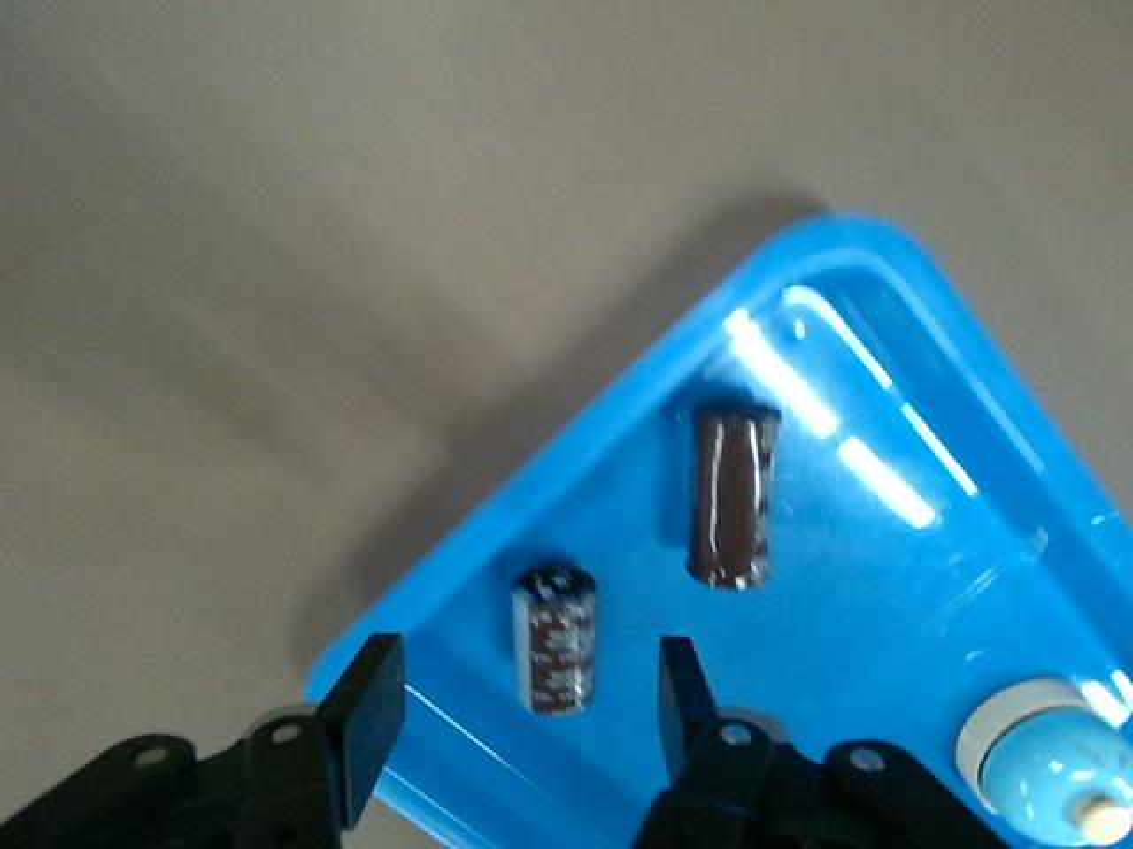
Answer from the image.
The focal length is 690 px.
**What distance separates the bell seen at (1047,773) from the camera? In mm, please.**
Estimated at 265 mm.

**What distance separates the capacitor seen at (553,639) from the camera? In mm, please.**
Estimated at 234 mm.

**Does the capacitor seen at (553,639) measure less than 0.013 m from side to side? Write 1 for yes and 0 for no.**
0

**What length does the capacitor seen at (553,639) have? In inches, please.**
close to 2.1 in

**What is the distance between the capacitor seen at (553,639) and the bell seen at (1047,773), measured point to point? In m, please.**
Approximately 0.203 m.

